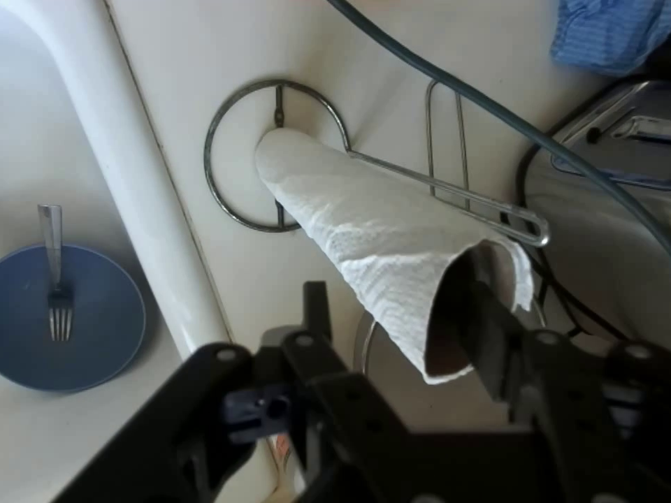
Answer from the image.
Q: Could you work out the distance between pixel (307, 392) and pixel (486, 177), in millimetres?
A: Looks like 436 millimetres.
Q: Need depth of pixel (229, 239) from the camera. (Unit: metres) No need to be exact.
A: I'd estimate 0.42 metres.
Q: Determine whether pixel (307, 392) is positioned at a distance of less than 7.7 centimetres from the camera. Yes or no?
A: no
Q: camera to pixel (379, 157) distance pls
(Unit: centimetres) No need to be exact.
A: Roughly 45 centimetres.
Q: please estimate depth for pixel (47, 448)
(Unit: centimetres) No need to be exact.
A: Depth: 50 centimetres.
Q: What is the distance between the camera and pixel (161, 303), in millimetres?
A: 417 millimetres.
